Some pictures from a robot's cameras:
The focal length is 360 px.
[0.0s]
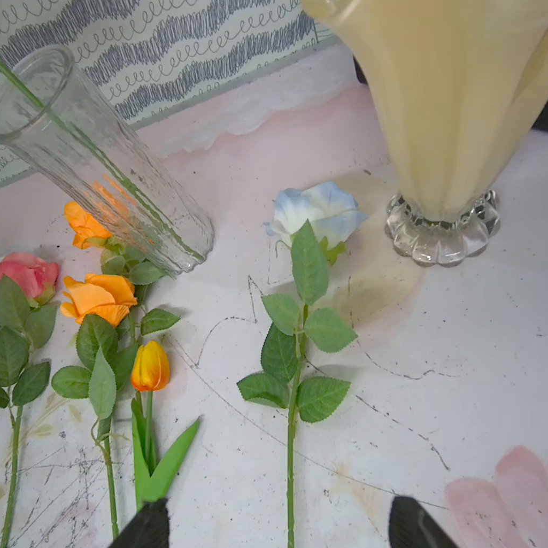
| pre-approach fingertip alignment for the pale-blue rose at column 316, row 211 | 31 mm to the right and 26 mm up. |
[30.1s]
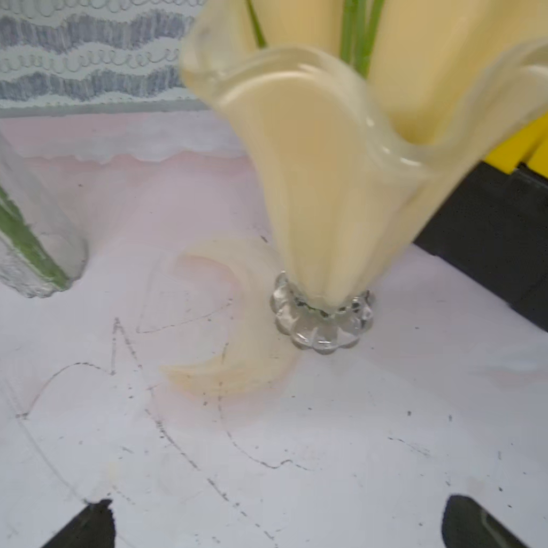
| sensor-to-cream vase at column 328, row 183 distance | 139 mm. |
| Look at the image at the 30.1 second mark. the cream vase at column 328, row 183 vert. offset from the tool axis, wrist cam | 68 mm up. |
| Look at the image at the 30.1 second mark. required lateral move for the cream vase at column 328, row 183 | Right. |
